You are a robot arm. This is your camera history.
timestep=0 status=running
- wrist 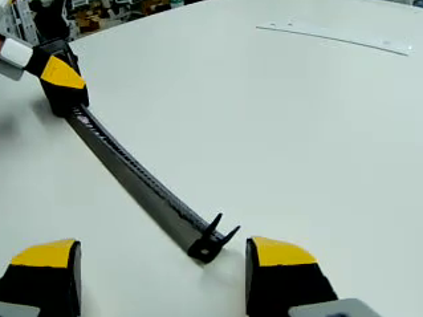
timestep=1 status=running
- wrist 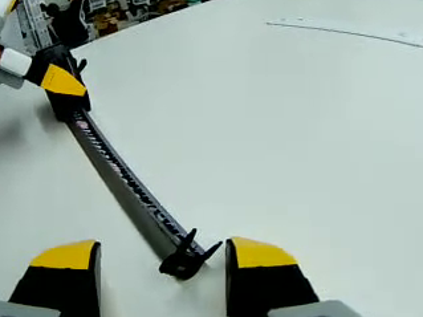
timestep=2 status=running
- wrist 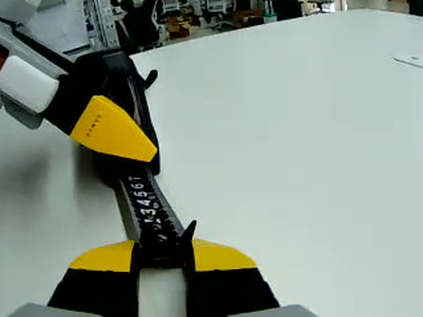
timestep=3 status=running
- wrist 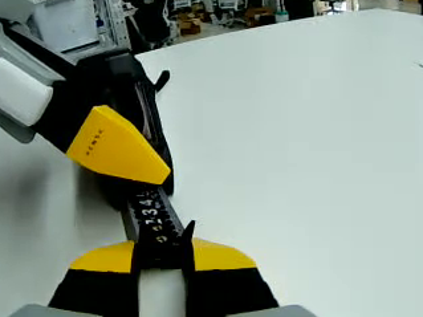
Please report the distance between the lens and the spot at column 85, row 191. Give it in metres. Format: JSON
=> {"answer_m": 0.180}
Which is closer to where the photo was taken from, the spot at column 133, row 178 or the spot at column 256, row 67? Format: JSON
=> {"answer": "spot at column 133, row 178"}
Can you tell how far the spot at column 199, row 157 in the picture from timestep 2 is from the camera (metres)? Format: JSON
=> {"answer_m": 0.205}
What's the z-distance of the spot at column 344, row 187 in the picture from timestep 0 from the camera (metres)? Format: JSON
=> {"answer_m": 0.169}
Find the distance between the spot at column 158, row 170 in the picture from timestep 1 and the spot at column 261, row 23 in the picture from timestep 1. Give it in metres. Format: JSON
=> {"answer_m": 0.417}
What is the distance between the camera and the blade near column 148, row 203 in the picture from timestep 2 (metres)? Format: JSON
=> {"answer_m": 0.145}
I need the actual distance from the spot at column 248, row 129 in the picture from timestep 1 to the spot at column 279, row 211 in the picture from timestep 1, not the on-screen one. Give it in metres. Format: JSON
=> {"answer_m": 0.086}
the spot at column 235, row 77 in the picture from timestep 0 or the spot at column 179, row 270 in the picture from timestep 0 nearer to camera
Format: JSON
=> {"answer": "spot at column 179, row 270 in the picture from timestep 0"}
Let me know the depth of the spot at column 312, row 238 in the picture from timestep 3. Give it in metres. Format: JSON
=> {"answer_m": 0.129}
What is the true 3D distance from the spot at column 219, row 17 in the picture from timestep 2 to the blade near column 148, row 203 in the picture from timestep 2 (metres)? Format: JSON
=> {"answer_m": 5.293}
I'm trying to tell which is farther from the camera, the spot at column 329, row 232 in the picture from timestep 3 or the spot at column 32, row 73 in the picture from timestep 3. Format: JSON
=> {"answer": "spot at column 329, row 232 in the picture from timestep 3"}
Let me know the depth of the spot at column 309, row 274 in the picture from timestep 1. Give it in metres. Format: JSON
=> {"answer_m": 0.120}
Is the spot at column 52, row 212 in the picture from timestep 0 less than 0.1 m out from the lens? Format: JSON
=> {"answer": false}
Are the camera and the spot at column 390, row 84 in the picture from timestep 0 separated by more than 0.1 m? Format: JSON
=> {"answer": true}
